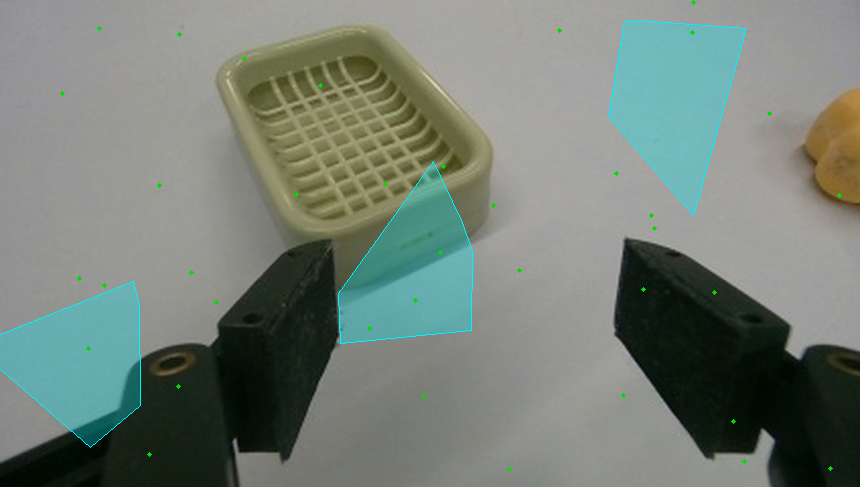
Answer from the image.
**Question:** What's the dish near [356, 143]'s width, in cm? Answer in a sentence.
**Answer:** The dish near [356, 143] is roughly 8.3 cm across.

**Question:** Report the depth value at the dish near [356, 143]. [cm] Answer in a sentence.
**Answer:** The distance between the lens and the dish near [356, 143] is 19.3 cm.

